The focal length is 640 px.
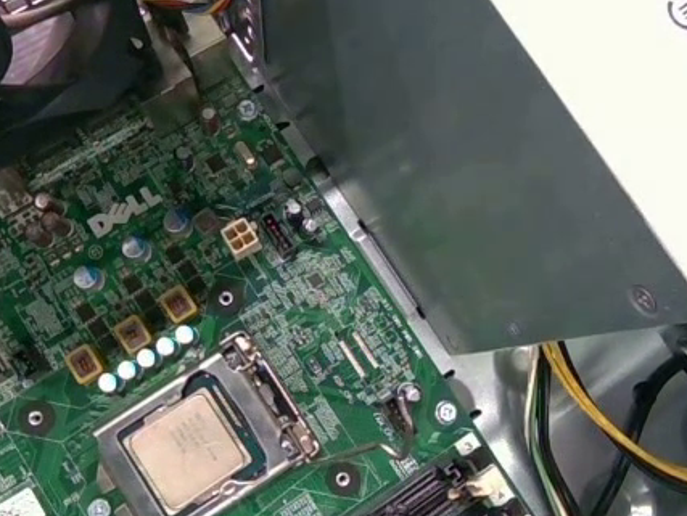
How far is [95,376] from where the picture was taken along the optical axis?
8.39 inches

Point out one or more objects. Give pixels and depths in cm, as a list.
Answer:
- grey power supply box [557, 108]: 9.8 cm

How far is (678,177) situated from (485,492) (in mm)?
140

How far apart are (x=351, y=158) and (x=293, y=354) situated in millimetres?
71

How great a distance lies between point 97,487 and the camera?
20.9 cm

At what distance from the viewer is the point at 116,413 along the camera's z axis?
8.34 inches

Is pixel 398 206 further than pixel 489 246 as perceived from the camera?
Yes

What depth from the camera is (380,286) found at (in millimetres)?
232

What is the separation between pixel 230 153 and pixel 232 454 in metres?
0.107

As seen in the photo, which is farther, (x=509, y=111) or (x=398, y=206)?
(x=398, y=206)

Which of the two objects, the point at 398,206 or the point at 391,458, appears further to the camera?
the point at 391,458

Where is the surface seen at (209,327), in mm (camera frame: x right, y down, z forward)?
(-47, 24, 222)

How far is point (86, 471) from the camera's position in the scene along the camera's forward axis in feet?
0.689

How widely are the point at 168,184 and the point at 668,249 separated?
18.0cm

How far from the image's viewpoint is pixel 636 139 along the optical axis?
3.76 inches

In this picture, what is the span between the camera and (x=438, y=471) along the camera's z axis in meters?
0.214

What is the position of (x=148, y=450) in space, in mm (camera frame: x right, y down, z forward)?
(-65, 64, 208)

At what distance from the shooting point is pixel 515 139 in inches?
4.48
